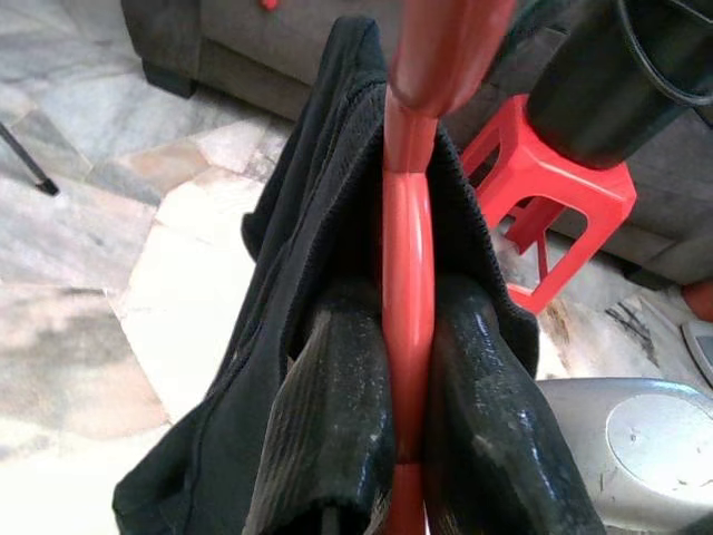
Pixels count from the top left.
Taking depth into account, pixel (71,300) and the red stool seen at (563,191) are 961 mm apart.
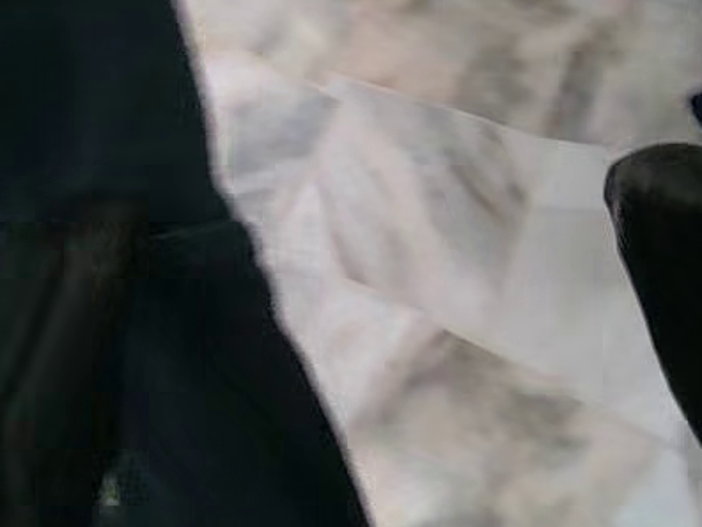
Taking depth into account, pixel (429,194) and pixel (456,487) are 391 mm apart.
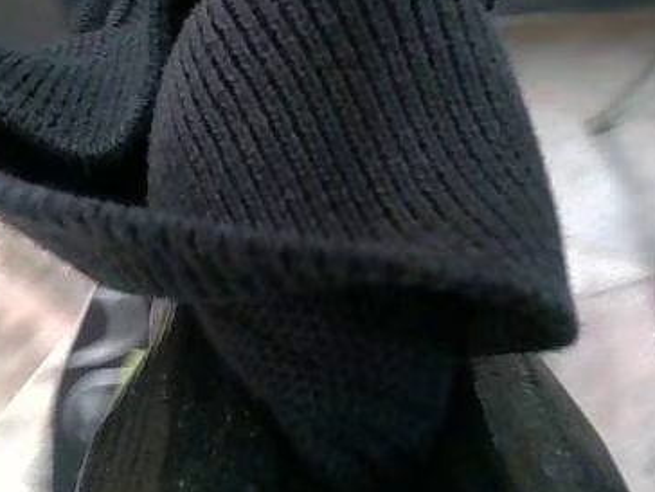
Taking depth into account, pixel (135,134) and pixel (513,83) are 34 mm apart.
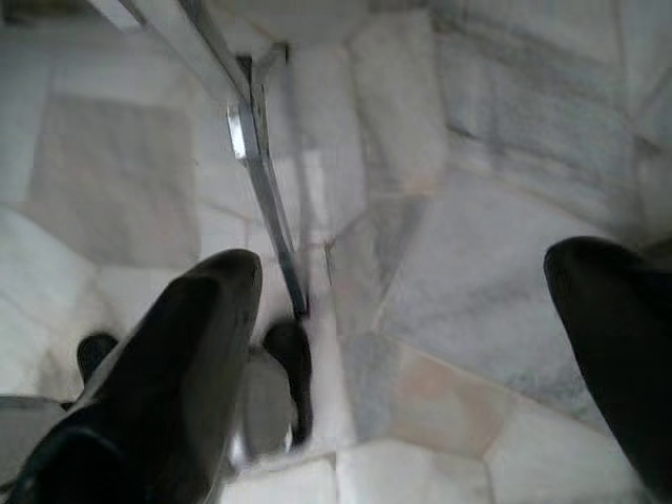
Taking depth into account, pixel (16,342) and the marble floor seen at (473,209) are 734 mm apart.
